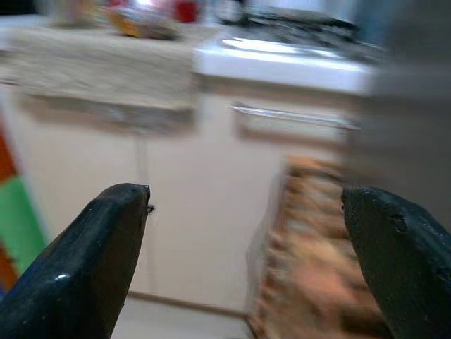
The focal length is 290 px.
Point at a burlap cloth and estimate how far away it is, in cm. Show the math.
Pixel: (99, 66)
Edge pixels: (115, 32), (115, 105)
Apparent size = 105 - 32 = 73 px
Physical size ≈ 11.7 cm
Depth = focal length * physical size / apparent size = 290 * 11.7 / 73 = 46.5 cm
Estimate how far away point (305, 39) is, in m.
0.491
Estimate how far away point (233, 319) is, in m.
0.876
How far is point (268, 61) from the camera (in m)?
0.419
